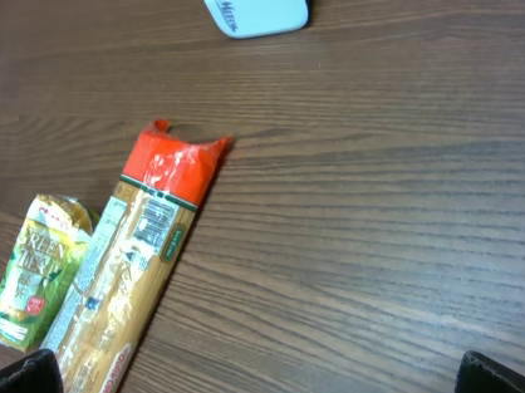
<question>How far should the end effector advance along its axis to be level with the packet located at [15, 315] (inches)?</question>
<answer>8.1 inches.</answer>
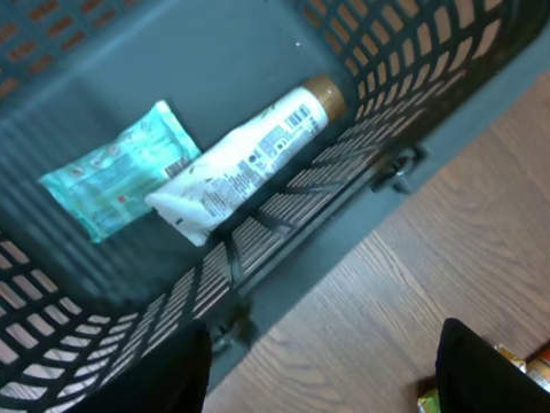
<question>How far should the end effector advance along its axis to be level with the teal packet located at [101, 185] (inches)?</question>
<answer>9.6 inches.</answer>
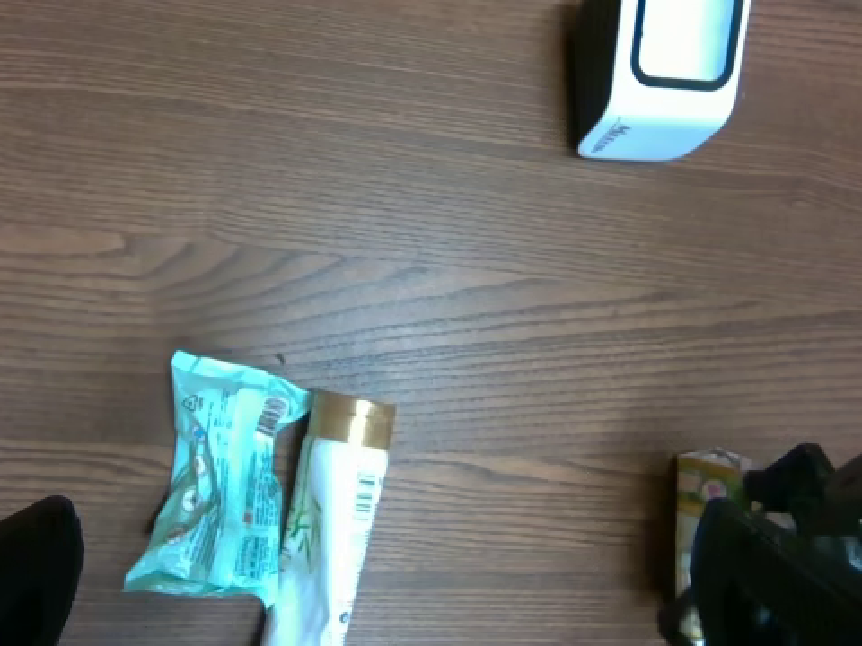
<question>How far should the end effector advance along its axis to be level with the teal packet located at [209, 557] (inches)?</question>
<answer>5.8 inches.</answer>
